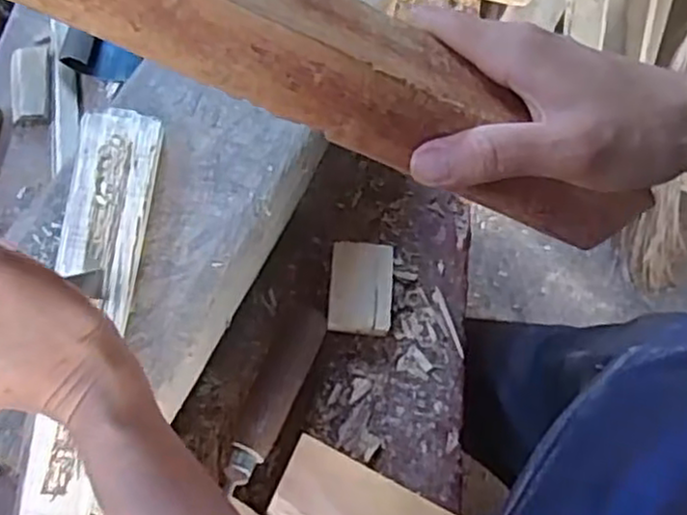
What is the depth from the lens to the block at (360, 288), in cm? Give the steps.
Edges: (360, 242), (360, 334)
Real size across the view: about 7.9 cm
Size in pixels = 334 - 242 = 92 px
Focal length: about 710 px
Distance from the camera = focal length * real size / size in pixels = 710 * 7.9 / 92 = 61.0 cm
